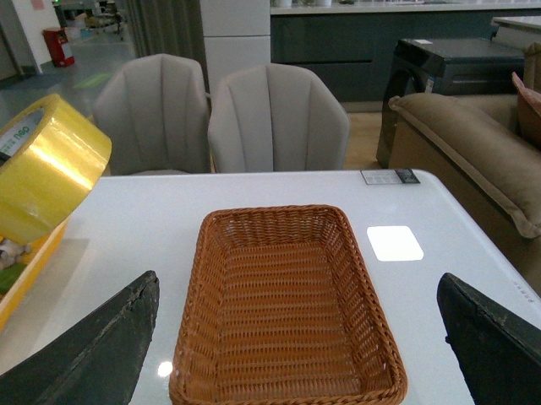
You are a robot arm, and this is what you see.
For a robot that picked up the tape, which way would it carry it to reach the brown basket at x=284, y=326, left or right in the frame?
a. right
b. left
a. right
Destination is the brown basket at x=284, y=326. Moving the tape there: closer to the camera or farther from the camera?
a. farther
b. closer
a. farther
From the brown basket at x=284, y=326, which vertical direction in the image leads to the tape? Select up or down.
a. down
b. up
b. up
